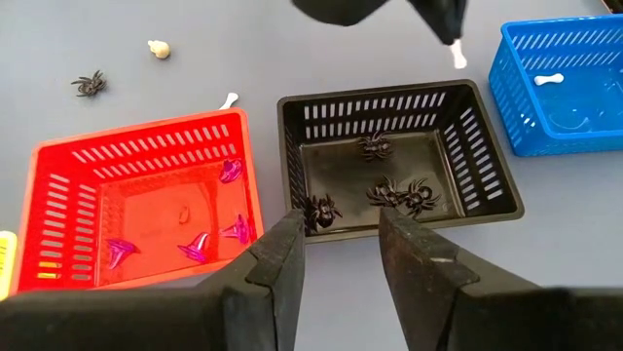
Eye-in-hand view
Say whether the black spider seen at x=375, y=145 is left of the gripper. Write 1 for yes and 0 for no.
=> 0
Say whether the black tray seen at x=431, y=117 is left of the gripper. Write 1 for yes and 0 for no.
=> 0
